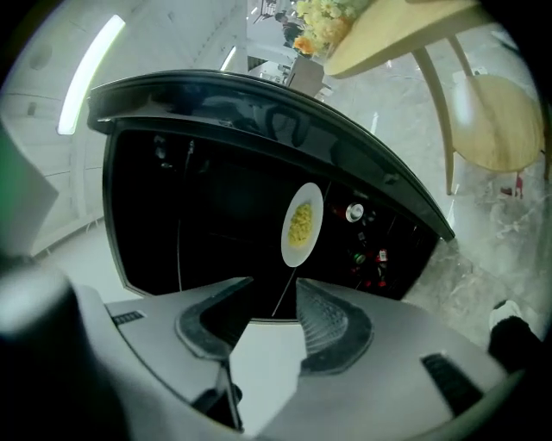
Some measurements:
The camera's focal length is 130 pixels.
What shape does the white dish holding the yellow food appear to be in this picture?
An elongated oval

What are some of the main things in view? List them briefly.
Plate of yellow food, wooden table, stool, flowers, gripper jaws

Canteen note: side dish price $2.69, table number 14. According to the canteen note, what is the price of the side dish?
The side dish costs $2.69.

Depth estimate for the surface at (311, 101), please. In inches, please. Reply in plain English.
The distance from the camera to the surface at (311, 101) is 3.5 in.

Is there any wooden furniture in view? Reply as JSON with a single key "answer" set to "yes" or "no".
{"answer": "yes"}

